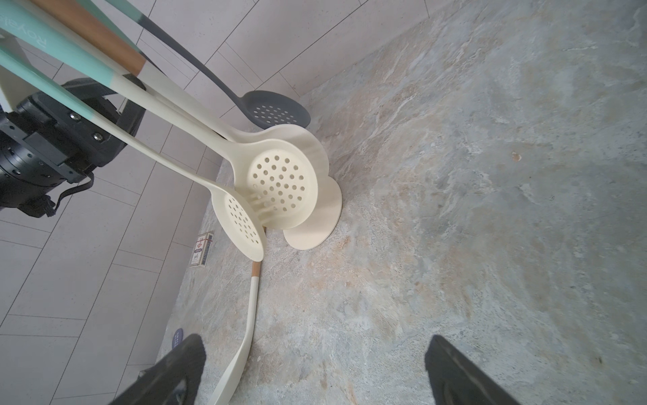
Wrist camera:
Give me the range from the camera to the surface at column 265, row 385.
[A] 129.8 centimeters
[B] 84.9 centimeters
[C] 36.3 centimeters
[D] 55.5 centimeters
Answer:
C
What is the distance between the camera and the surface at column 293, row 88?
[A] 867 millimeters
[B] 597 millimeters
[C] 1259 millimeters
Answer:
B
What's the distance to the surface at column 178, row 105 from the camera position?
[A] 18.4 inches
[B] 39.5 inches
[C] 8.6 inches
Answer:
C
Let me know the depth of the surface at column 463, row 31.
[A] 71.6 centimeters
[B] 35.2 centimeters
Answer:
B
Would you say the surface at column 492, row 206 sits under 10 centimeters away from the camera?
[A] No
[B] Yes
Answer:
A
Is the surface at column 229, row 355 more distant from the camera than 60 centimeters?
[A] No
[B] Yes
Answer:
A
